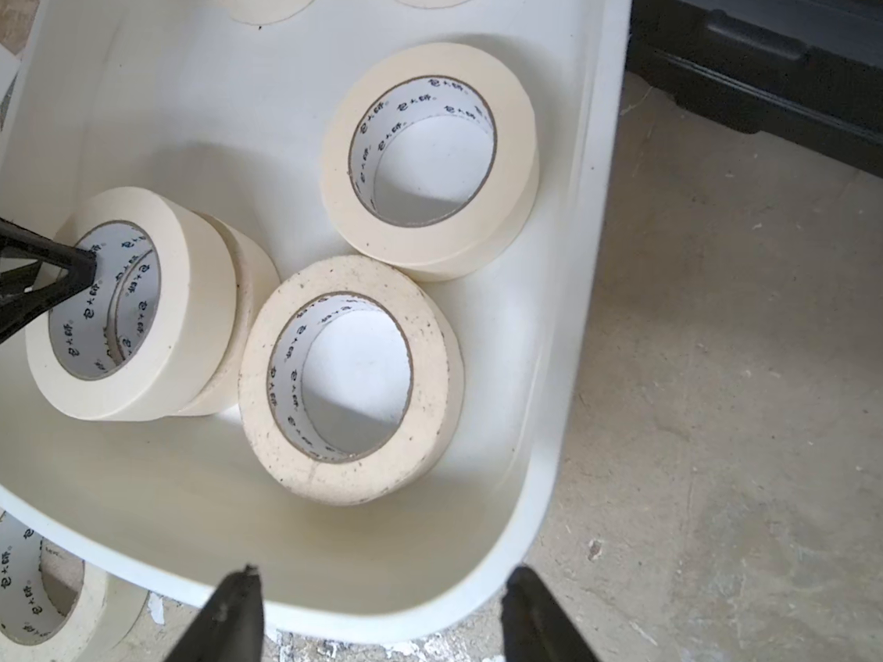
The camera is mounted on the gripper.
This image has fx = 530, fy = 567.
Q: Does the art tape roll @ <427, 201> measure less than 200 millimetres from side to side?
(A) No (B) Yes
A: B
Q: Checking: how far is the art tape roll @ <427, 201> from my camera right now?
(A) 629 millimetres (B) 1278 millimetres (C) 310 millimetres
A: C
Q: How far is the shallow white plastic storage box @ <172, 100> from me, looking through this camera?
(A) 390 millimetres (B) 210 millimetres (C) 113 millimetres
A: A
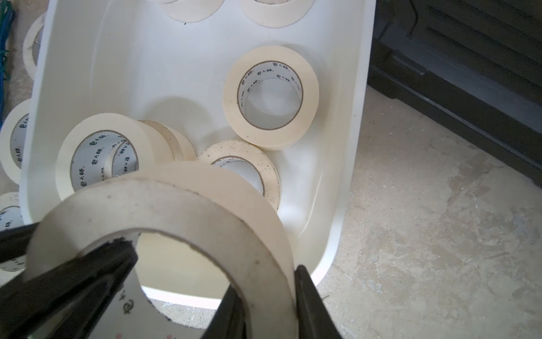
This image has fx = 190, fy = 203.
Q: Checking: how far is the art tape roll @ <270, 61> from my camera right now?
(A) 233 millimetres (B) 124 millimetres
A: A
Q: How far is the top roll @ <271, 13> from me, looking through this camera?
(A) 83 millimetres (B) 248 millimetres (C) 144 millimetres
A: B
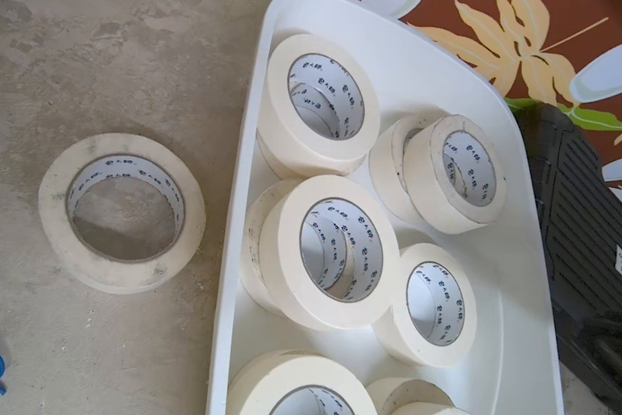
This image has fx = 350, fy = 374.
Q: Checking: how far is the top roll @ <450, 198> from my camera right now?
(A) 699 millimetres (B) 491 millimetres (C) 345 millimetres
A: C
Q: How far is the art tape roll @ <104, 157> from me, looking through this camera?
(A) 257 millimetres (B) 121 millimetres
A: A
